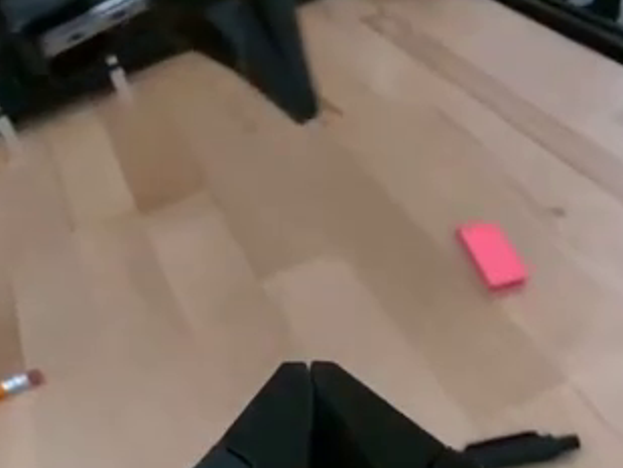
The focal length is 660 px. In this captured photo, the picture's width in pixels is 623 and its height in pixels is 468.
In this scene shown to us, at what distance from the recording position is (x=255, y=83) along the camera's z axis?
0.959 ft

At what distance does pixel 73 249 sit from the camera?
418 millimetres

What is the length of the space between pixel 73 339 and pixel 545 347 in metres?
0.247

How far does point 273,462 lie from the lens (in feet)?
0.225

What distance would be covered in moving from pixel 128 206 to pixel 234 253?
10.1cm

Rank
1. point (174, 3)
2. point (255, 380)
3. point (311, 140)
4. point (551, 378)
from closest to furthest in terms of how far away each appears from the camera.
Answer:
point (174, 3)
point (551, 378)
point (255, 380)
point (311, 140)

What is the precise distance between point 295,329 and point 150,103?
0.285 m

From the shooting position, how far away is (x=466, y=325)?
0.326 metres

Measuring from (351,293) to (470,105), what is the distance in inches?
7.10

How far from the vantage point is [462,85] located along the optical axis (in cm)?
48.2

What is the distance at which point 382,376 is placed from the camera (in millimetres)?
311

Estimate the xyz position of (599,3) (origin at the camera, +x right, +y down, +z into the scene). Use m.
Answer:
(0.306, -0.247, 0.762)

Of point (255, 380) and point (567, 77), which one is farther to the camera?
point (567, 77)

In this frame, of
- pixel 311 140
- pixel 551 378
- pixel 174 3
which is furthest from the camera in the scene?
pixel 311 140

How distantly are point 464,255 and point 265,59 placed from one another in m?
0.156

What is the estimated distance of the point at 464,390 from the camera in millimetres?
300

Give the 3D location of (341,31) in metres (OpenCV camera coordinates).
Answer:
(0.023, -0.170, 0.572)

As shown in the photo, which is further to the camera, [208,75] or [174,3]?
[208,75]

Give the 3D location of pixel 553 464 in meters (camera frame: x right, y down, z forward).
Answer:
(0.097, 0.093, 0.269)

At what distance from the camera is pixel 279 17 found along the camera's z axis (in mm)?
279

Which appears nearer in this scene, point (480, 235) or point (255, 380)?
point (255, 380)

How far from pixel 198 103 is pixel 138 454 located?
0.311m

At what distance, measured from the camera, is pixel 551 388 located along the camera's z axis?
29.5 cm
